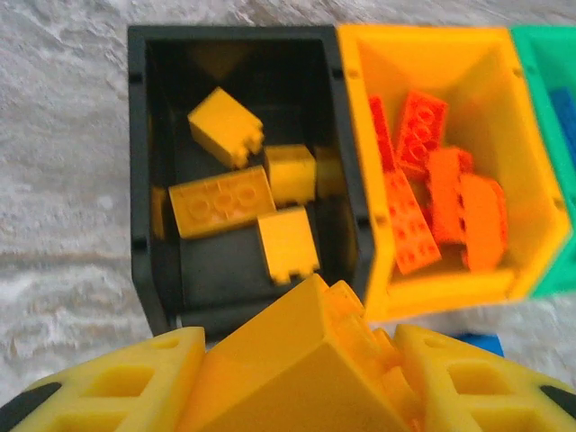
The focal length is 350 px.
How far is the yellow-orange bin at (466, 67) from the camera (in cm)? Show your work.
Real size ≈ 18.2 cm
Opposite edges: (443, 28), (471, 305)
Size in pixels = sqrt((471 - 443)^2 + (305 - 28)^2) = 278 px
Depth = focal length * real size / size in pixels = 350 * 18.2 / 278 = 22.9 cm
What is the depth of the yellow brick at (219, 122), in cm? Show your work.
Real size ≈ 4.5 cm
Opposite edges: (200, 104), (250, 151)
Size in pixels = sqrt((250 - 200)^2 + (151 - 104)^2) = 69 px
Depth = focal length * real size / size in pixels = 350 * 4.5 / 69 = 22.8 cm
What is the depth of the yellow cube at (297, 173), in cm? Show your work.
Real size ≈ 3.2 cm
Opposite edges: (268, 175), (315, 173)
Size in pixels = sqrt((315 - 268)^2 + (175 - 173)^2) = 47 px
Depth = focal length * real size / size in pixels = 350 * 3.2 / 47 = 23.8 cm
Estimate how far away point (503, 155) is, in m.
0.235
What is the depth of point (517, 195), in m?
0.227
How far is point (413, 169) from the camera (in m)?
0.258
